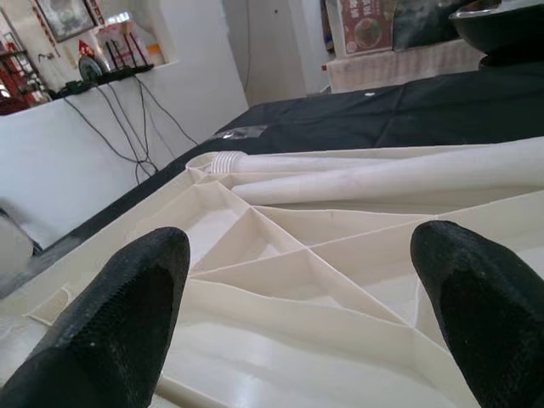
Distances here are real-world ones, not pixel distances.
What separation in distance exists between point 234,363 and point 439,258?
151 mm

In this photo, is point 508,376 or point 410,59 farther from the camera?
point 410,59

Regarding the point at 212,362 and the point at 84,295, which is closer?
the point at 84,295

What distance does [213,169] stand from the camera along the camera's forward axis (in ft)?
1.461

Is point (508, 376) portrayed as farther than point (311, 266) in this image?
No

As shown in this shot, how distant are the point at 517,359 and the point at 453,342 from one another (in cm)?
1.9

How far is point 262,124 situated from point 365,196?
0.453 metres

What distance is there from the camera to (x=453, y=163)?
25.7 centimetres

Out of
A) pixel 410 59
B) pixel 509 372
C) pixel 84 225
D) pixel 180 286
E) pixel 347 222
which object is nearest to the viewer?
pixel 509 372

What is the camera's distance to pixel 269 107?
822mm

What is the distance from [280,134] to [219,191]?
0.244 meters

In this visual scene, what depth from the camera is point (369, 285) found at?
223 millimetres

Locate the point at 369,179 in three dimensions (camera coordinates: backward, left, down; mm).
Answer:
(-290, -84, -16)

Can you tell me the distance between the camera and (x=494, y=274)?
2.66 inches

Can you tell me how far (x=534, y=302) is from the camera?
0.060 metres

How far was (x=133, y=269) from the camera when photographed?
0.072 m

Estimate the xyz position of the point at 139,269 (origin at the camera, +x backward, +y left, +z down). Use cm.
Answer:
(-7.2, 2.7, 1.5)

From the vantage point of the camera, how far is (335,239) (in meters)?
0.273

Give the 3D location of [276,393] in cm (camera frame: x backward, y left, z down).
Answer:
(-17.3, -0.4, 9.8)

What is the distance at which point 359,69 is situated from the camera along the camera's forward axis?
1165 mm

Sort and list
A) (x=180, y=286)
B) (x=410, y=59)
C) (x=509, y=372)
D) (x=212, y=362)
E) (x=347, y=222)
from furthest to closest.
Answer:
(x=410, y=59)
(x=347, y=222)
(x=212, y=362)
(x=180, y=286)
(x=509, y=372)

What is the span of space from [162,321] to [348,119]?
56.4 centimetres

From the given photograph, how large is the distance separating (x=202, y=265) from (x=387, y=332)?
151 millimetres
